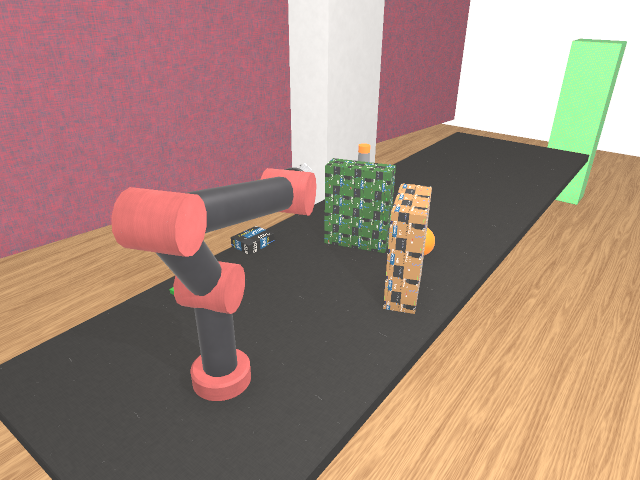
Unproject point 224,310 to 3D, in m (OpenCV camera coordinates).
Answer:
(-0.135, 0.100, 0.672)

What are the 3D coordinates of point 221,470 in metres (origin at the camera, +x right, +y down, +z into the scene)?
(-0.133, 0.312, 0.642)

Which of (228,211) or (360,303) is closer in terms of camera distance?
(228,211)

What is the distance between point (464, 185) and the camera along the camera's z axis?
1584mm

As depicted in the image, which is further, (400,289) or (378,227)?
(378,227)

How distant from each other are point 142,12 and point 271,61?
1.024 metres

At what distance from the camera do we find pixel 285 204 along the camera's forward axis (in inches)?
29.58

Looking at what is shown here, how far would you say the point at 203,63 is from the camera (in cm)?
319.1

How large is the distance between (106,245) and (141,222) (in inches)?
101.99

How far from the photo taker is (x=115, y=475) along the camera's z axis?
2.082ft

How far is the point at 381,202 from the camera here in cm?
111.5

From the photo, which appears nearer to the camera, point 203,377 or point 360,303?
point 203,377

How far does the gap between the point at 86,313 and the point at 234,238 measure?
145.3cm

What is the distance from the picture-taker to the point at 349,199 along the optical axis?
1140 mm

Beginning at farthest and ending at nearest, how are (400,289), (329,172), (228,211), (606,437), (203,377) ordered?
(606,437) → (329,172) → (400,289) → (203,377) → (228,211)

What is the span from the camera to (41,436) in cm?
68.9

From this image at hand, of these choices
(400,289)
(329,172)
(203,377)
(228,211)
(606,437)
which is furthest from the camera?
(606,437)

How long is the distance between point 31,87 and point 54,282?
1.052m

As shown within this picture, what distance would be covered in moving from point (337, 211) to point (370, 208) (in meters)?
0.085

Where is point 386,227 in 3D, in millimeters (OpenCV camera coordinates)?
(160, -30, 1140)

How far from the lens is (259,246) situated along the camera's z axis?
3.877 ft

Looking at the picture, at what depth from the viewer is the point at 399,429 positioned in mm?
1675

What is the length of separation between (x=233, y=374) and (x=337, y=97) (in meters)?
2.587
